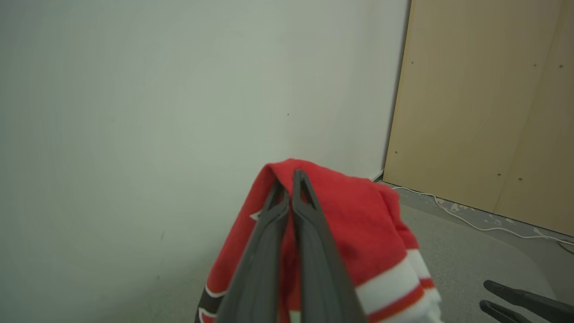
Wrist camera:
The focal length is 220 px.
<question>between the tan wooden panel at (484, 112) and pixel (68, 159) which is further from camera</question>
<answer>tan wooden panel at (484, 112)</answer>
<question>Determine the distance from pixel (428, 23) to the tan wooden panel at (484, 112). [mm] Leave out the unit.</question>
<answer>439</answer>
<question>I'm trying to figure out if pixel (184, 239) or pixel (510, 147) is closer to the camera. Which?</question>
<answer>pixel (184, 239)</answer>
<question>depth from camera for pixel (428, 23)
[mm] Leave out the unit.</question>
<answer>895</answer>
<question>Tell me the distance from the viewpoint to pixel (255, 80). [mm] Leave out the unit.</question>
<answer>502</answer>
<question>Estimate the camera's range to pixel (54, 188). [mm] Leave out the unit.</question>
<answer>289</answer>
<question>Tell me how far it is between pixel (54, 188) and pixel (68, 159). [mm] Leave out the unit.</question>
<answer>43</answer>
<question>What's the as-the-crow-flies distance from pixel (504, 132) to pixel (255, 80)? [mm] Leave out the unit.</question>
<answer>999</answer>
